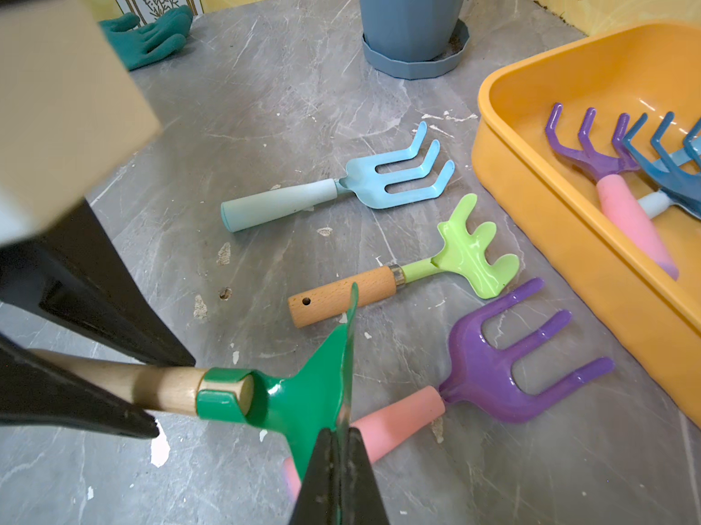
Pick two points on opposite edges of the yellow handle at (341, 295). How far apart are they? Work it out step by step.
True size ≈ 8.1 cm
Opposite edges: (290, 313), (394, 278)
Apparent size = √((394 − 290)² + (313 − 278)²) = 110 px
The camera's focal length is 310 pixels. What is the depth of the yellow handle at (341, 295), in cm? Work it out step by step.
Depth = focal length × true size / apparent size = 310 × 8.1 / 110 = 22.8 cm
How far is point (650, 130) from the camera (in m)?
0.307
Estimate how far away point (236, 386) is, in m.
0.111
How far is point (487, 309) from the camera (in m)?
0.234
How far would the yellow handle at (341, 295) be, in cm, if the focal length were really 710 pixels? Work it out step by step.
Depth = focal length × true size / apparent size = 710 × 8.1 / 110 = 52.3 cm
